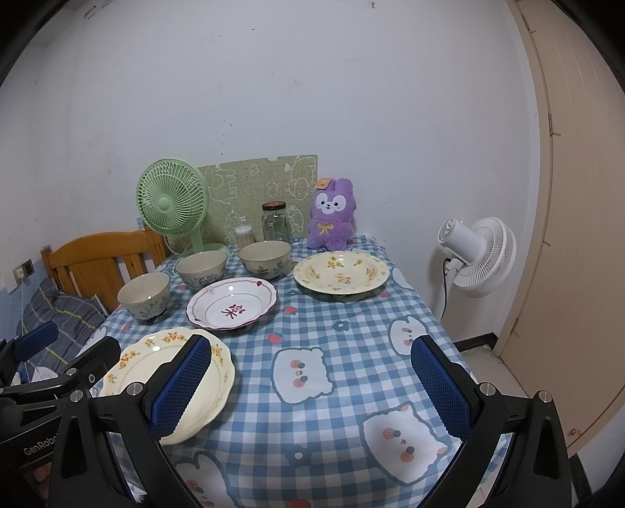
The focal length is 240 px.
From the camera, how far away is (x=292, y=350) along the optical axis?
351 millimetres

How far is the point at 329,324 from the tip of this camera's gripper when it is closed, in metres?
0.284

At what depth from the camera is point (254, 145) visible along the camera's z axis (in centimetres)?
67.0

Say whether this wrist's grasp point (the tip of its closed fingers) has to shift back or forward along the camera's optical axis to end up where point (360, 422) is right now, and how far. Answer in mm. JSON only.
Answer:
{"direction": "forward", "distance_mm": 103}

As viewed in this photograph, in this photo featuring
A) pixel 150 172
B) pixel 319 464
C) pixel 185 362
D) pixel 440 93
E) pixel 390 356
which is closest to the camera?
pixel 185 362

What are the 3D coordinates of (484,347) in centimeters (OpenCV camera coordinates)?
(106.9, 48.4, 113.3)

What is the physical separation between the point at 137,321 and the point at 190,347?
18.09 inches

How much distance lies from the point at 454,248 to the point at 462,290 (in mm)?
146

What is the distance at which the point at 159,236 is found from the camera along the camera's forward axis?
0.727 meters

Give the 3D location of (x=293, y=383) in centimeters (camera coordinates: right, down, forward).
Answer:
(-2.3, 15.3, 29.4)

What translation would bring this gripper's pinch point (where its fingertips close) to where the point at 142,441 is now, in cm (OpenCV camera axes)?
(-4.8, 1.2, -8.8)

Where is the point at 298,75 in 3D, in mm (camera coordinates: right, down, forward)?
(-39, -606, 576)

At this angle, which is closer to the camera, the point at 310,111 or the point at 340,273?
the point at 340,273

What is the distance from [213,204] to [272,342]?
569 millimetres

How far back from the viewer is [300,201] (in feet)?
2.486

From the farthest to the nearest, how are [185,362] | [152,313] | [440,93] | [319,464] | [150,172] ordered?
[440,93]
[150,172]
[152,313]
[319,464]
[185,362]

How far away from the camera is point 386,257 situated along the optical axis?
0.629 meters

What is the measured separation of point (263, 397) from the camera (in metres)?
0.272

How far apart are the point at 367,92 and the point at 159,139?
714mm

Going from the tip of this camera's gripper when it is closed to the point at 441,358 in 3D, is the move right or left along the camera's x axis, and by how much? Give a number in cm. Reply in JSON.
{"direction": "right", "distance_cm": 5.4}

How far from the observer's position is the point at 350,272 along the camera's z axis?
1.828 ft

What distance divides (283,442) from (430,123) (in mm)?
933

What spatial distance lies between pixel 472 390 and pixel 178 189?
62.3 centimetres

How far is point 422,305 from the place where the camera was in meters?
0.431

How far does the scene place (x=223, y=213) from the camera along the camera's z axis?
75.6cm

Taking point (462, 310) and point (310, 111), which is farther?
point (462, 310)
